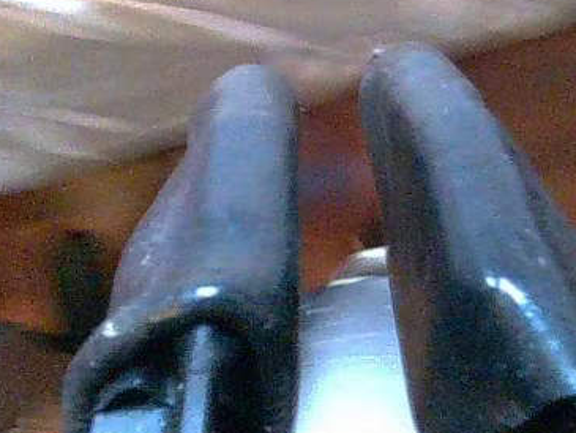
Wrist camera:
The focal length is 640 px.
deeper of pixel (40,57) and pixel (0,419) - Pixel (0,419).
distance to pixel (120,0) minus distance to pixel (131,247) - 8.9 in.
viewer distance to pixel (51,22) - 11.9 in.
